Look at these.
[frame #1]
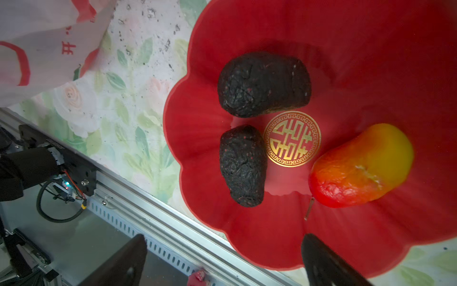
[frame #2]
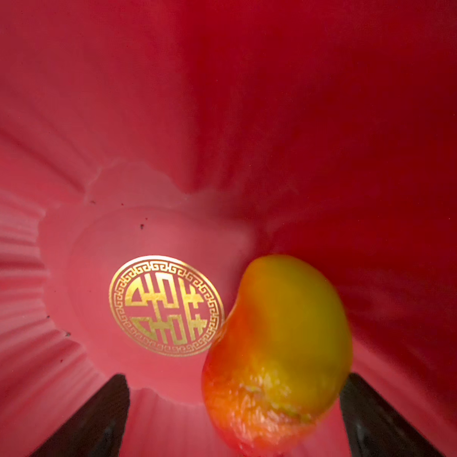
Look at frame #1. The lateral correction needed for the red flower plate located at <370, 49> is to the right.
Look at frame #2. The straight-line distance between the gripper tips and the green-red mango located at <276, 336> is 2.9 cm.
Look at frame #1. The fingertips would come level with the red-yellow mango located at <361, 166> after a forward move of 4.6 cm.
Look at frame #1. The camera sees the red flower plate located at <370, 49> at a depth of 12.2 cm.
